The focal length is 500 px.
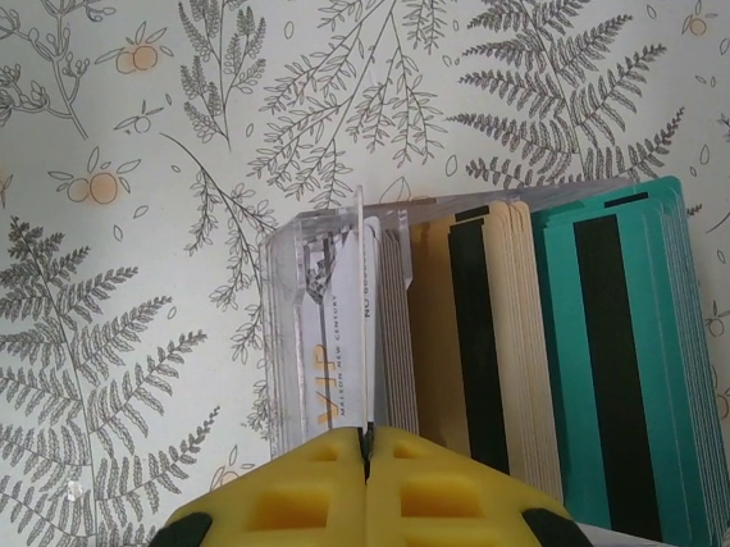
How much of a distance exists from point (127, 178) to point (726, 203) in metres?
0.249

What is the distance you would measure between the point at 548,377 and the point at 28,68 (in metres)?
0.230

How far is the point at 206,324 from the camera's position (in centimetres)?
19.5

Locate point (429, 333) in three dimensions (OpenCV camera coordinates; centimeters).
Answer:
(2.0, 1.9, 15.5)

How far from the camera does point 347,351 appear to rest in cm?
15.8

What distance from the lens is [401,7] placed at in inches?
8.37

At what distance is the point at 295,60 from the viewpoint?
0.208 metres

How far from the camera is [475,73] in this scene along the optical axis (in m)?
0.211

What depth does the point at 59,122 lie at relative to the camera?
0.200 m

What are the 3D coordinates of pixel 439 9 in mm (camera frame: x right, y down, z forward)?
(32, -114, 213)

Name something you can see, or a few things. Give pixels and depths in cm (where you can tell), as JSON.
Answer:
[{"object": "clear plastic box", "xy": [281, 341]}, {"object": "thin pale card", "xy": [361, 302], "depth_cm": 15.0}]

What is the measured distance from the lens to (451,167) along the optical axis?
0.206 m

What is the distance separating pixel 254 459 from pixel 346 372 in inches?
2.45

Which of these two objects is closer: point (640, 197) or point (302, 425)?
point (640, 197)

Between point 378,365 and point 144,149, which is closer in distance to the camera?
point 378,365

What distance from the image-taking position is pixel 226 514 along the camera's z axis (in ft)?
0.205
